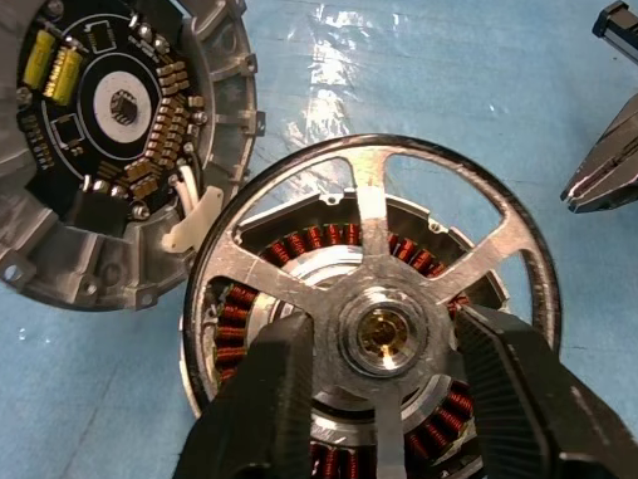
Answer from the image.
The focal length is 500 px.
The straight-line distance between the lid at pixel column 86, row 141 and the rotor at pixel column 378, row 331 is 7.6 centimetres.
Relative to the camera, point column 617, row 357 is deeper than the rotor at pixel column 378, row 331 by 6.9 centimetres.
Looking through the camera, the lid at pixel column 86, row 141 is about 11.2 centimetres away.
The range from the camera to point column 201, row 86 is 13.3 centimetres.
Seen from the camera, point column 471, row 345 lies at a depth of 8.7 centimetres.
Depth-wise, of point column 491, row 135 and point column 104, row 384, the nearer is point column 104, row 384.
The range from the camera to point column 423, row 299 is 10.2 centimetres.
